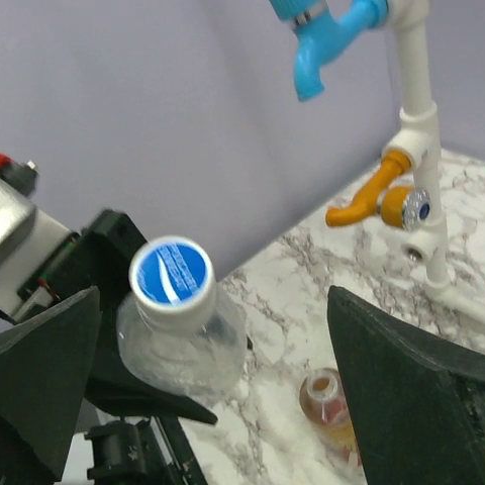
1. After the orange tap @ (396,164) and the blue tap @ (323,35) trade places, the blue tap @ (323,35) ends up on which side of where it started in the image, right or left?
Right.
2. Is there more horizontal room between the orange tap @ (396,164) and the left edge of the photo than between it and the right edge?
Yes.
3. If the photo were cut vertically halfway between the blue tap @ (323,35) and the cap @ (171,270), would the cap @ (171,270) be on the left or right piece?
Left.
